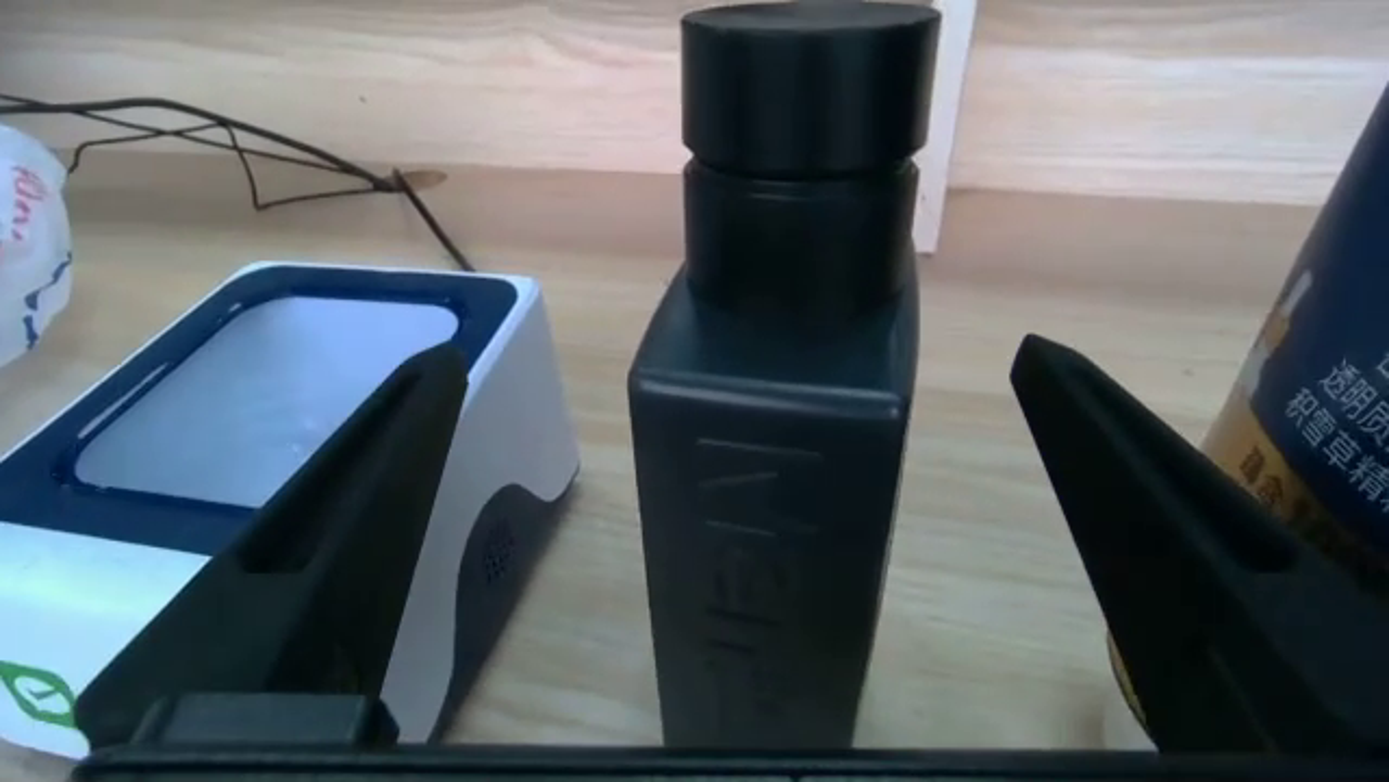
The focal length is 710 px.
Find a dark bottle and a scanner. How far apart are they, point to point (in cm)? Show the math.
Dark bottle: pixel (773, 368), depth ≈ 8.0 cm
Scanner: pixel (142, 481), depth ≈ 13.6 cm
Difference across the image ≈ 11.7 cm
Depth difference = 13.6 - 8.0 = 5.6 cm
Distance = √(difference across the image² + depth difference²) = √(11.7² + 5.6²) = 13.0 cm
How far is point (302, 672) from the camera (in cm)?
6.7
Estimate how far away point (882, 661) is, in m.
0.161
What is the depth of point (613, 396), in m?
0.251
